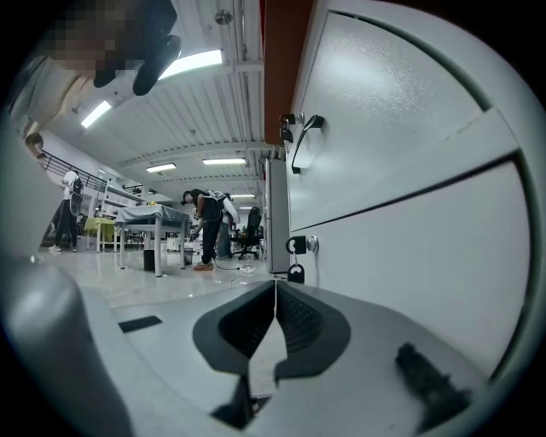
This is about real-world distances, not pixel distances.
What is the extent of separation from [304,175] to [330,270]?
0.430 ft

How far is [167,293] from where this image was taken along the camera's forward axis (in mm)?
738

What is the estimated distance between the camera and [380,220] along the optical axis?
0.062 meters

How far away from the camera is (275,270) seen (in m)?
1.477

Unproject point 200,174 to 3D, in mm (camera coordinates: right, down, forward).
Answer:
(-2727, -1555, 4107)

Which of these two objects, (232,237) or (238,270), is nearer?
(238,270)

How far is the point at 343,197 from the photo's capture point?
0.281 ft

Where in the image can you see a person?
(209, 224)

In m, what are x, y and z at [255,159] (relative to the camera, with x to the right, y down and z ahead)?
(-0.680, -1.883, 3.890)

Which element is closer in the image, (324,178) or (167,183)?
(324,178)

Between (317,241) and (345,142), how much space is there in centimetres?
9.8

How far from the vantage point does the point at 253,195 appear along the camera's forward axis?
4296 millimetres

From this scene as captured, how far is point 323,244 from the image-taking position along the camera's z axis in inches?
4.72

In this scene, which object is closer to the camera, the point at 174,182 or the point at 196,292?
the point at 196,292

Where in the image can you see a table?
[151, 219]

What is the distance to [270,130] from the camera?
30.8 centimetres

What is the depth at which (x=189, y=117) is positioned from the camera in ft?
6.640

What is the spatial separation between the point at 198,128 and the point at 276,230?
3.044m

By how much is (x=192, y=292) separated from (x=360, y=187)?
4.033 ft
